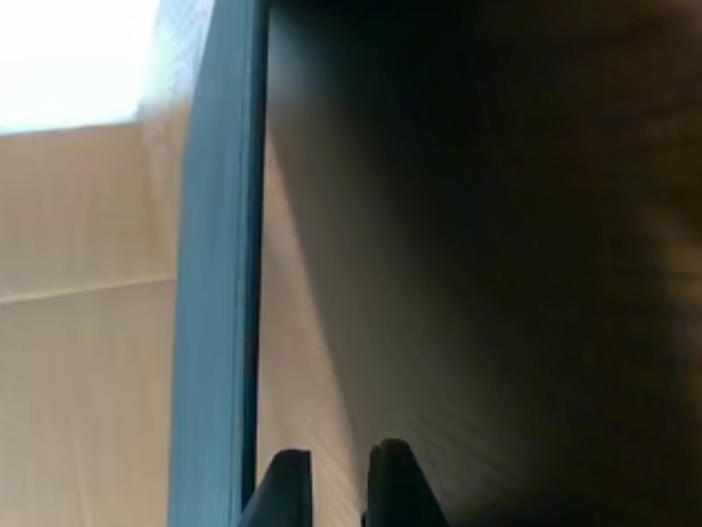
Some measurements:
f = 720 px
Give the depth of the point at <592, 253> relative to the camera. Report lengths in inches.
4.5 in from the camera.
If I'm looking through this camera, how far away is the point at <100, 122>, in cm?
It's roughly 92.3 cm from the lens.
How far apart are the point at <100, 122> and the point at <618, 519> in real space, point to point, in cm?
Just about 91.2 cm.
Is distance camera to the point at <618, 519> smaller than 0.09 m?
No.
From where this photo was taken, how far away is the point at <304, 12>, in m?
Estimated at 0.210 m.
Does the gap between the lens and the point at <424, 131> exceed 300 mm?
No.
